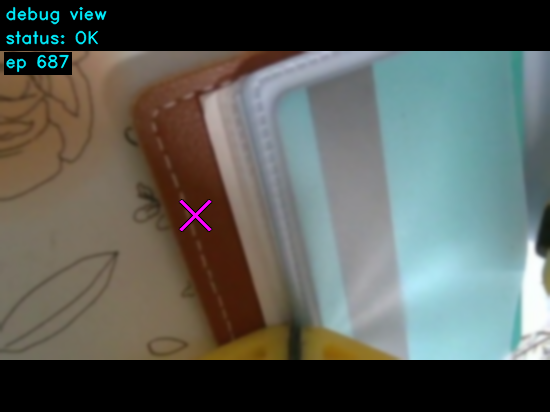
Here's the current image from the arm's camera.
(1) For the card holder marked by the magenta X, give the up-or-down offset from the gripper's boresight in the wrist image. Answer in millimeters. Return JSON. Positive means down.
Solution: {"down_mm": -32}
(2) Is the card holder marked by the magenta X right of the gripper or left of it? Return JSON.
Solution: {"result": "left"}
